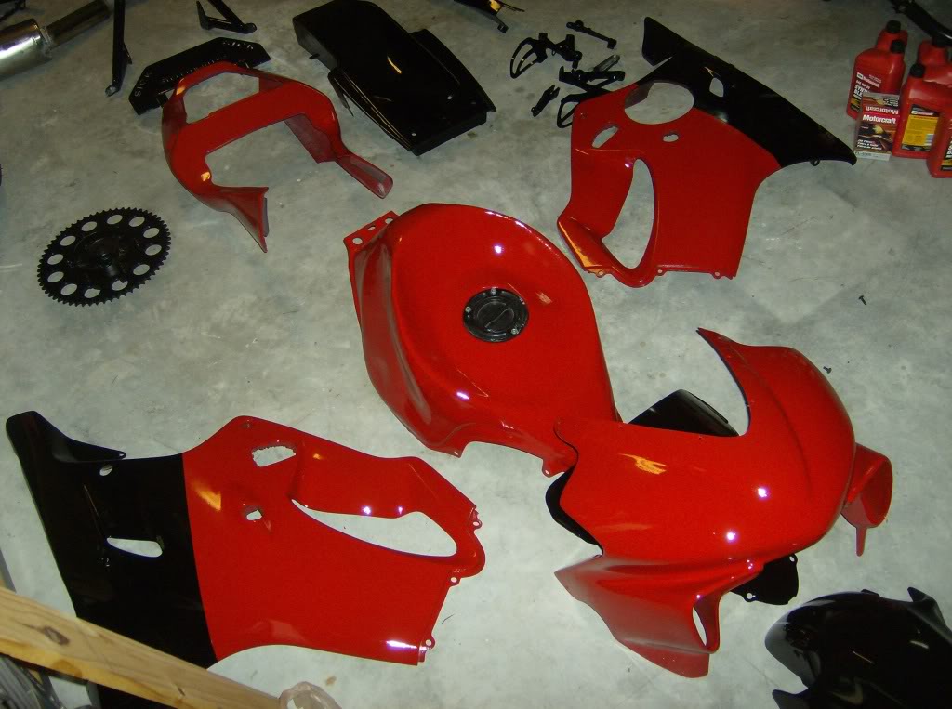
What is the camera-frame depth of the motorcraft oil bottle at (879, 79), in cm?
225.0
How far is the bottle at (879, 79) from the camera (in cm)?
225.0
